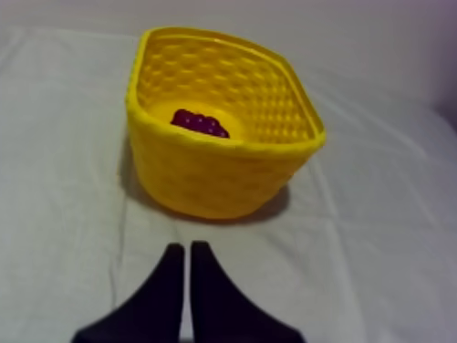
Estimate the yellow basket's real width, not how big it looks in the image. Give it in millimeters. Number only.

156

